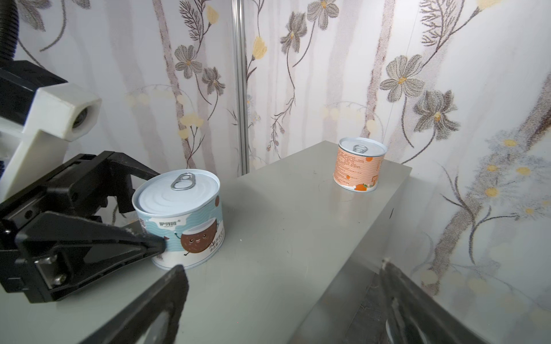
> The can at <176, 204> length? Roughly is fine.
10 cm.
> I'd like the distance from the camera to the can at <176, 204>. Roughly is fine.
18 cm.
